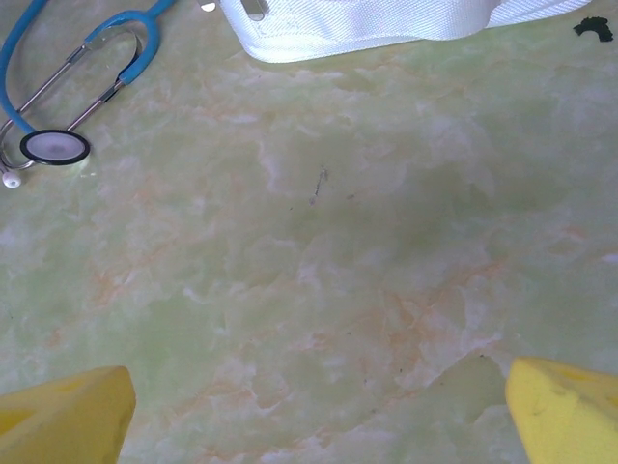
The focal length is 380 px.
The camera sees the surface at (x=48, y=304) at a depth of 27.3 centimetres.
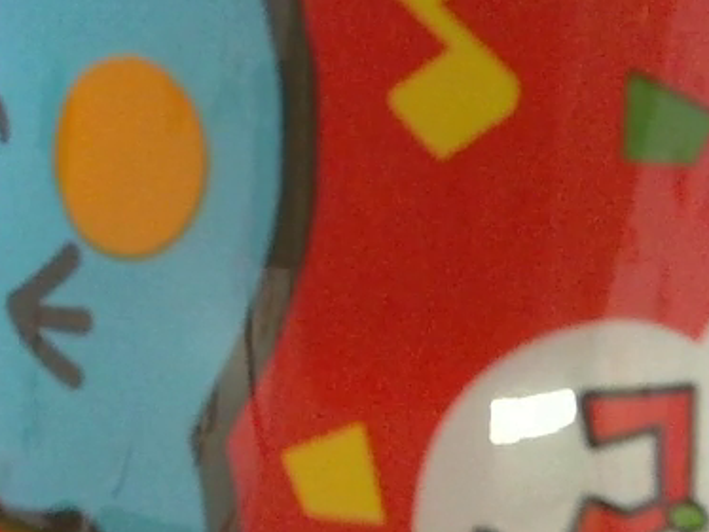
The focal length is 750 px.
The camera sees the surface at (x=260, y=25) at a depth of 4.5 centimetres.
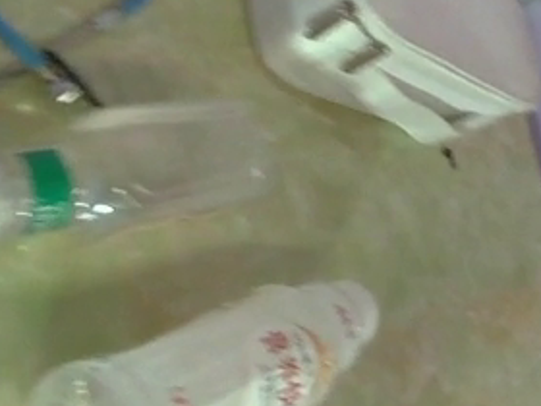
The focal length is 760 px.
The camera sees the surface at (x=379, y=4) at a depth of 47.4 centimetres.
